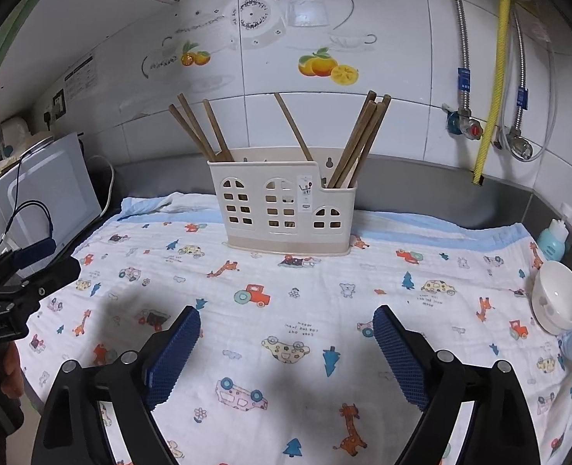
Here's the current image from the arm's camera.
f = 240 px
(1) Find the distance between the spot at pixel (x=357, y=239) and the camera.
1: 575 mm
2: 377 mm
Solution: 2
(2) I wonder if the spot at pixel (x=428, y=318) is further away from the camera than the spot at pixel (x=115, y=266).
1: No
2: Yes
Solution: 1
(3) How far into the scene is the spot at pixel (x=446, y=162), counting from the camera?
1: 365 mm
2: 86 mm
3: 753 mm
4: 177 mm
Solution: 1
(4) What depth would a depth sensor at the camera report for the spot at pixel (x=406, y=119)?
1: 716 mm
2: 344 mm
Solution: 2
